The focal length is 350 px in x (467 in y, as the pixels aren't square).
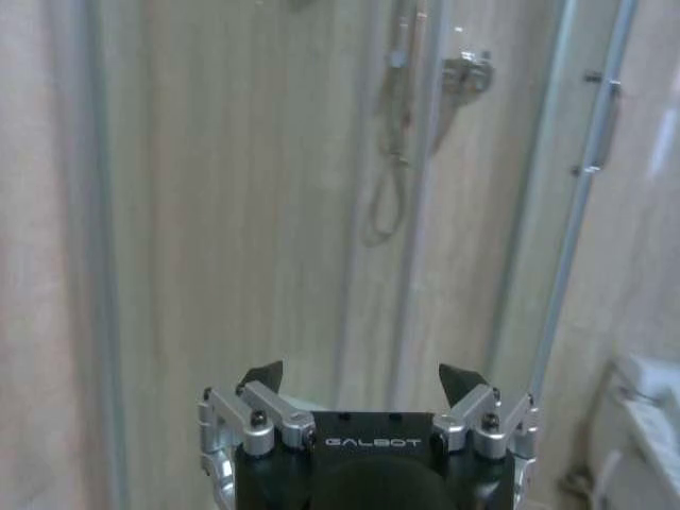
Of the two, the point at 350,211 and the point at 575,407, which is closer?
the point at 350,211

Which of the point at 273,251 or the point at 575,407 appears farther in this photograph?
the point at 575,407

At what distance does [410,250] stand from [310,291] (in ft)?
0.51

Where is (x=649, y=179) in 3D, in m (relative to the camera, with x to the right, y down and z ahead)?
(0.882, -0.179, 1.018)

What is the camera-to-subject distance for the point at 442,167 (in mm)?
1012

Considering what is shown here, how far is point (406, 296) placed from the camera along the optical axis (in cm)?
51.6

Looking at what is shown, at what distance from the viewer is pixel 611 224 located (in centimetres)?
107.1

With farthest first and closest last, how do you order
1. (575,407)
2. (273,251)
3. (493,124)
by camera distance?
(575,407)
(493,124)
(273,251)

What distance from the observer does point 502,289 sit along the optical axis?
1.17 meters

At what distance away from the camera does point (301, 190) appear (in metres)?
0.55

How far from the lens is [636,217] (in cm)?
105.8

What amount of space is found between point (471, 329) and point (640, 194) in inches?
22.77

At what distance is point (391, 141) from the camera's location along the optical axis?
1.492ft

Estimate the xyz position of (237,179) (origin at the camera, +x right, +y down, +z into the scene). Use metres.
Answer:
(-0.178, -0.099, 0.564)

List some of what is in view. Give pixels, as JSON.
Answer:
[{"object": "glass shower door", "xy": [267, 191]}]

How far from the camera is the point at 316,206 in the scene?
529mm

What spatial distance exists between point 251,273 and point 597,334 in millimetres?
1154

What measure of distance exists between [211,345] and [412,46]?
472 millimetres
